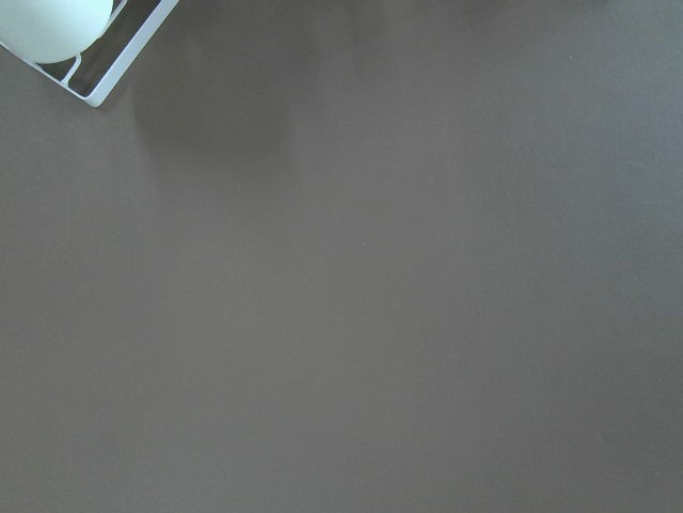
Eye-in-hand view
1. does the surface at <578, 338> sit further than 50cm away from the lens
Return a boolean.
false
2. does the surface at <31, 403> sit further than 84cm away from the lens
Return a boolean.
false
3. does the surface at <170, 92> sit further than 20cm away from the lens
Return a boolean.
true
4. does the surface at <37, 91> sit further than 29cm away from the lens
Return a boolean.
true
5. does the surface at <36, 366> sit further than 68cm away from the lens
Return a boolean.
false
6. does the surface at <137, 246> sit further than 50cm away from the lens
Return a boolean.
false
